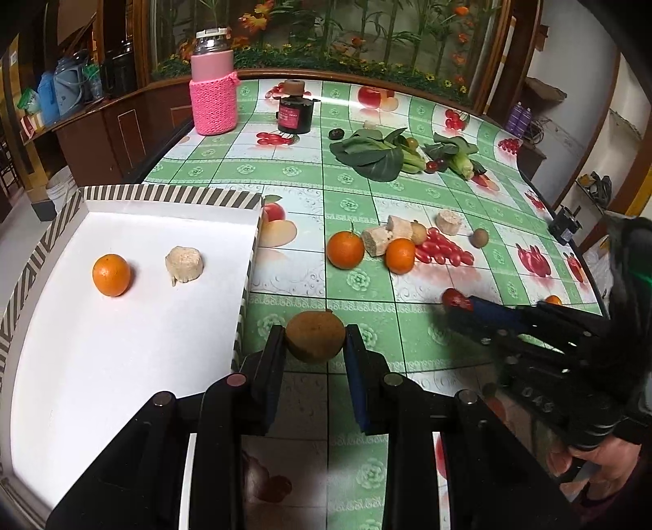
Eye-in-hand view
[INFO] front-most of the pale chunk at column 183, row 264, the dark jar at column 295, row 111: The pale chunk.
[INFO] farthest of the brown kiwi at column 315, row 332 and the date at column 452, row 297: The date.
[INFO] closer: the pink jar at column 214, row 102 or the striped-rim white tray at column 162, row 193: The striped-rim white tray.
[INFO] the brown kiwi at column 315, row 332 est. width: 2.7 centimetres.
